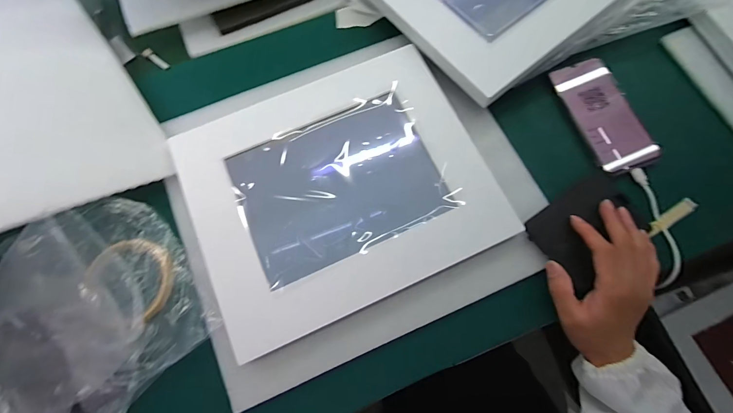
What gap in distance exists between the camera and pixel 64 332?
12.58 inches

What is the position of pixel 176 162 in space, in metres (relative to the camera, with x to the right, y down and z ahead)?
(-0.205, -0.047, 0.361)

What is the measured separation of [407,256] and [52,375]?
35.3 centimetres

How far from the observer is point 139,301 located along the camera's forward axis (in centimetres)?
29.6

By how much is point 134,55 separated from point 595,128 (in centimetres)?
59.8

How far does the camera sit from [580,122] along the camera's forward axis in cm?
40.2

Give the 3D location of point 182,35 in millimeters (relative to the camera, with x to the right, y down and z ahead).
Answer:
(-244, -227, 444)

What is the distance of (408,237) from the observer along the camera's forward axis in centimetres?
33.4

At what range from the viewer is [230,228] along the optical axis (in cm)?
34.0

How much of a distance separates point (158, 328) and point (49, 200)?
0.229 m

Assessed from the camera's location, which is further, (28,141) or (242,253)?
(28,141)

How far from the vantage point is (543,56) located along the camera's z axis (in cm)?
36.3

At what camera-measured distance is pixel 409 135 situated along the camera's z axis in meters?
0.369

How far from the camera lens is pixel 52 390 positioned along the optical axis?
312 millimetres

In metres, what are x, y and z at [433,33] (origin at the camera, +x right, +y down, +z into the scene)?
(0.078, -0.199, 0.385)

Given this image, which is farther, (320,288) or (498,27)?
(498,27)

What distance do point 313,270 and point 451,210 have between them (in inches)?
6.00

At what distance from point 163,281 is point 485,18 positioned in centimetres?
45.4

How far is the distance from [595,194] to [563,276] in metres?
0.107

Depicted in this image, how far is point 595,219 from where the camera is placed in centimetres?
35.3

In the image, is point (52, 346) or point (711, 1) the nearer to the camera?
point (52, 346)
